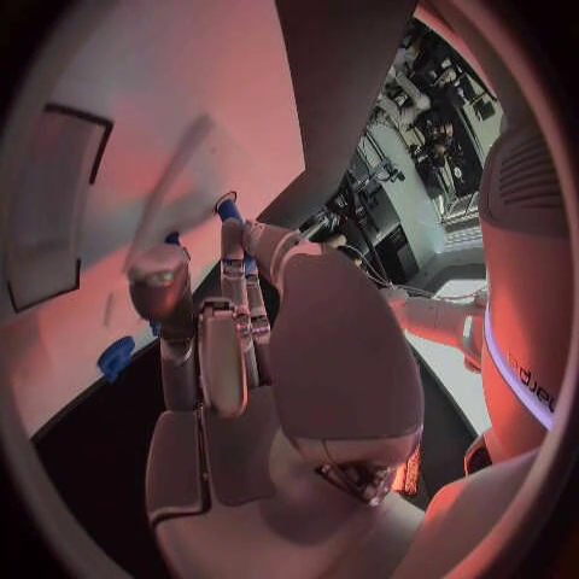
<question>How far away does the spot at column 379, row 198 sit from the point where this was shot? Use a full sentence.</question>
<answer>Measured from the camera, the spot at column 379, row 198 is 1.240m away.</answer>
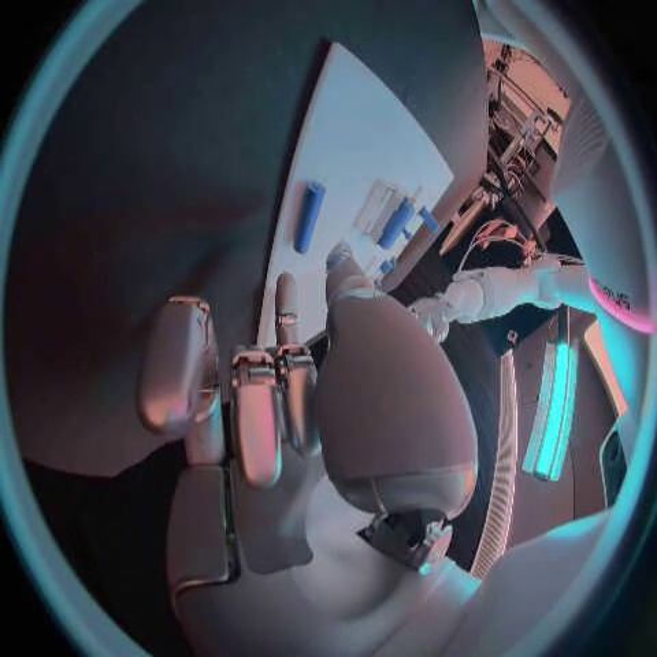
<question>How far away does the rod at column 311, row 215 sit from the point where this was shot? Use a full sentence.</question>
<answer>Measured from the camera, the rod at column 311, row 215 is 0.129m away.</answer>
